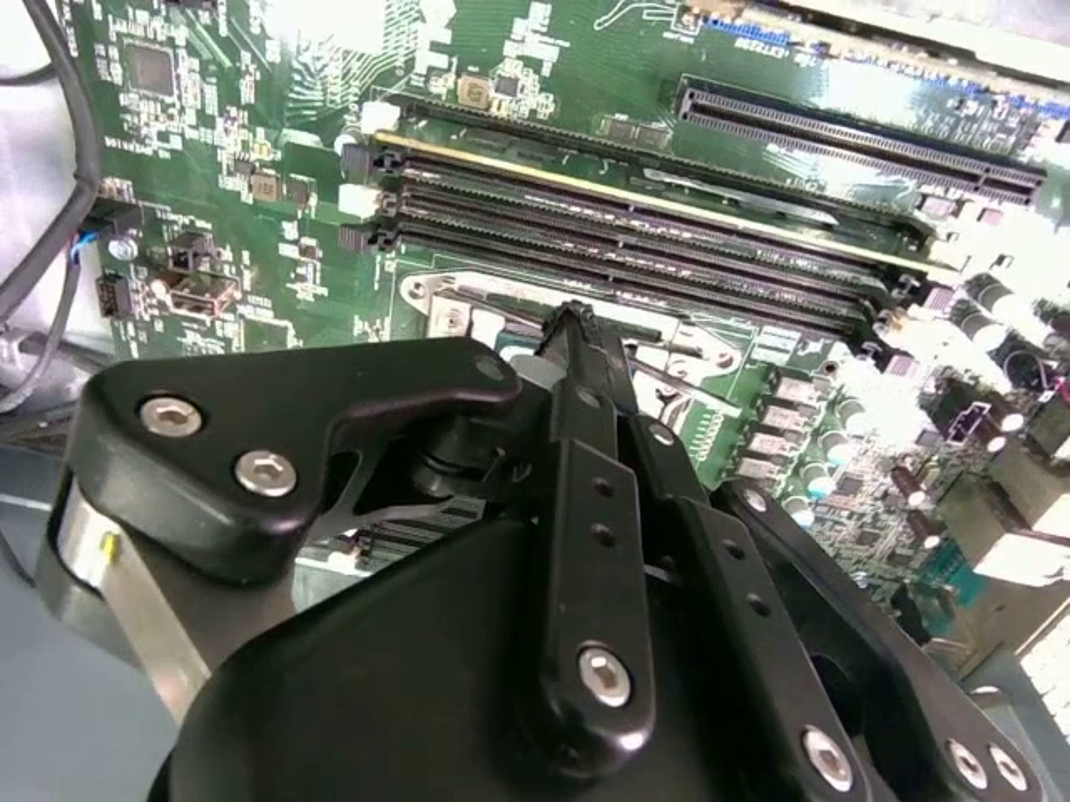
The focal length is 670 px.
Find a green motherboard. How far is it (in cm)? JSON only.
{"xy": [370, 171], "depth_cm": 16.0}
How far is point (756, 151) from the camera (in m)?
0.17
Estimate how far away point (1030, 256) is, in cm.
17.8
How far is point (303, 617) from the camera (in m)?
0.07
